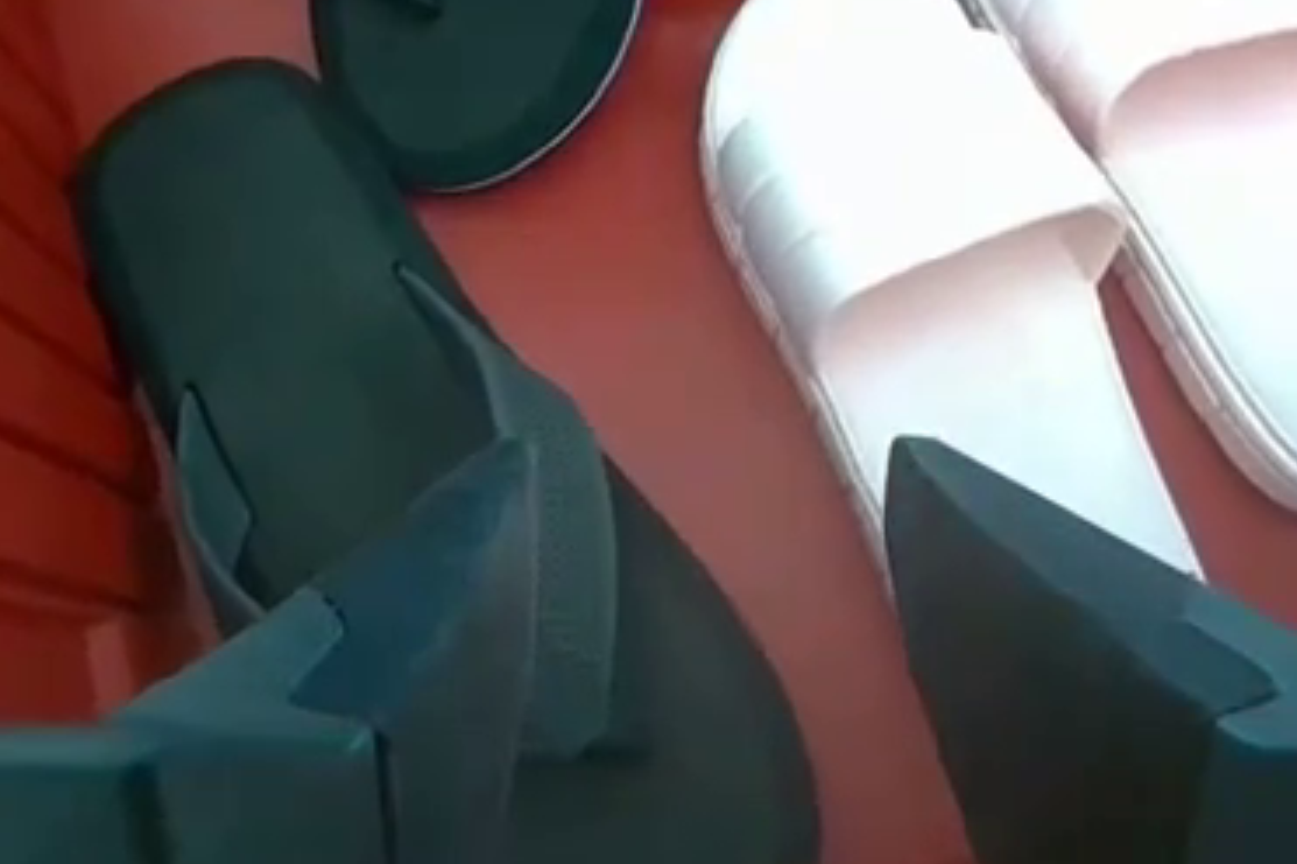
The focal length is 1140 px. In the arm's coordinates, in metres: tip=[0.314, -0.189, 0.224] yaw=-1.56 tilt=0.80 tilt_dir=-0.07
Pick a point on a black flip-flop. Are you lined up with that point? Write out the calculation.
Black flip-flop: pixel (386, 449)
Spot straight below the gripper: (605, 668)
Offset right in the picture ≈ -0.056 m
Offset up in the picture ≈ 0.057 m
Picture right, in the arm's axes = (cos(yaw), sin(yaw)) = (cos(-1.56), sin(-1.56)) = (0.011, -1.000)
Picture up, in the arm's axes = (-sin(yaw), cos(yaw)) = (1.000, 0.011)
Move = offset right · picture right + offset up · picture up = -0.056 · (0.011, -1.000) + 0.057 · (1.000, 0.011) = (0.056, 0.057) m
Target = tip + move = (0.314, -0.189) + (0.056, 0.057) = (0.370, -0.132) m
Length of the move = √(0.056² + 0.057²) = 0.080 m
Lined up (within 0.02 m)? 0.080 ≥ 0.02, so no
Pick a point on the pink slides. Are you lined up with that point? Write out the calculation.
Pink slides: pixel (914, 218)
Spot straight below the gripper: (605, 668)
Offset right in the picture ≈ 0.079 m
Offset up in the picture ≈ 0.111 m
Picture right, in the arm's axes = (cos(yaw), sin(yaw)) = (cos(-1.56), sin(-1.56)) = (0.011, -1.000)
Picture up, in the arm's axes = (-sin(yaw), cos(yaw)) = (1.000, 0.011)
Move = offset right · picture right + offset up · picture up = 0.079 · (0.011, -1.000) + 0.111 · (1.000, 0.011) = (0.112, -0.078) m
Target = tip + move = (0.314, -0.189) + (0.112, -0.078) = (0.426, -0.267) m
Length of the move = √(0.112² + (-0.078)²) = 0.136 m
Lined up (within 0.02 m)? 0.136 ≥ 0.02, so no
